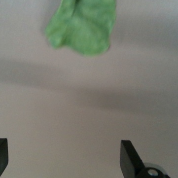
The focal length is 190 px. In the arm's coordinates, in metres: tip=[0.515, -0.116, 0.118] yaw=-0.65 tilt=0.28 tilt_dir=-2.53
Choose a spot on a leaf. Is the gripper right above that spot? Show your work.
Leaf: at (84, 13)
Spot straight below the gripper: (76, 90)
Gap right in the picture: about 0.013 m
Gap up in the picture: about 0.107 m
Picture right, in the arm's axes = (cos(yaw), sin(yaw)) = (cos(-0.65), sin(-0.65)) = (0.796, -0.605)
Picture up, in the arm's axes = (-sin(yaw), cos(yaw)) = (0.605, 0.796)
Move = gap right * picture right + gap up * picture up = 0.013 * (0.796, -0.605) + 0.107 * (0.605, 0.796) = (0.075, 0.077) m
Target = tip + move = (0.515, -0.116) + (0.075, 0.077) = (0.590, -0.039) m
Distance to move = sqrt(0.075^2 + 0.077^2) = 0.107 m
Lined up (within 0.02 m)? 0.107 >= 0.02, so no
